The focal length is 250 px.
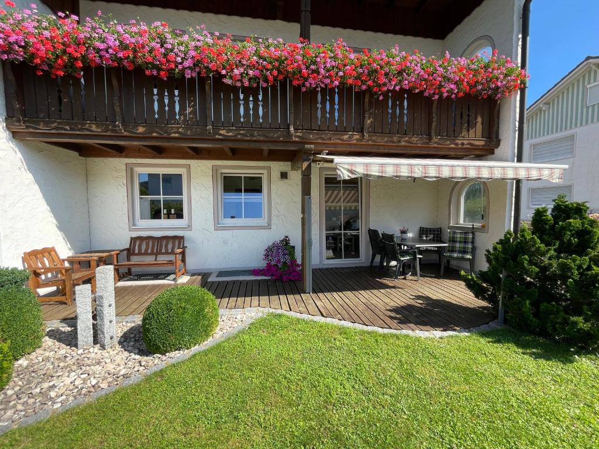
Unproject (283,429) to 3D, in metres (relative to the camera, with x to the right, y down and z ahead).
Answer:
(-0.12, 1.59, 1.95)

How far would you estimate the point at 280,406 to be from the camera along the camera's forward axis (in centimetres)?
216

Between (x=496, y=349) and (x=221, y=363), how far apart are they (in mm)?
3201

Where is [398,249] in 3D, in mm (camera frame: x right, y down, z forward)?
(2181, 563, 5555)

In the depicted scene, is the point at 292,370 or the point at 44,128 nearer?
the point at 292,370

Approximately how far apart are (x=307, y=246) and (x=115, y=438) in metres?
3.41

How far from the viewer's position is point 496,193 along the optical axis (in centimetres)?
575

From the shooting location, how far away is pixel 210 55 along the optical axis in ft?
13.8

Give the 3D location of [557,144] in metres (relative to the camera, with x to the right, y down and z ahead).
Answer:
(11.21, -3.49, 10.90)

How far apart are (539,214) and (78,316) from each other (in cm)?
616

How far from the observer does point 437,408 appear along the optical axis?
7.02ft

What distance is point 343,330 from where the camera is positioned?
341 centimetres

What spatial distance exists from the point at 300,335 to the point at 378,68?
15.5 ft

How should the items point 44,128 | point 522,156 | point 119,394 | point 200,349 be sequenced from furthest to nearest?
point 522,156, point 44,128, point 200,349, point 119,394

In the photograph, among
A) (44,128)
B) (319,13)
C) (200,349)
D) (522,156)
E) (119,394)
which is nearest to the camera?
(119,394)

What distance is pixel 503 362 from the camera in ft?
9.09

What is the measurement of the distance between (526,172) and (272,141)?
15.5 ft

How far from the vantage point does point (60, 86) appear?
423 centimetres

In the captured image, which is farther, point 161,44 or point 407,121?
point 407,121

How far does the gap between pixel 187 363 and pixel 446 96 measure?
640 centimetres

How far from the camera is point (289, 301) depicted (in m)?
4.44

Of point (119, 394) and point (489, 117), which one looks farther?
point (489, 117)

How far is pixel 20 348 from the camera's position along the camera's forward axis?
2.75 meters
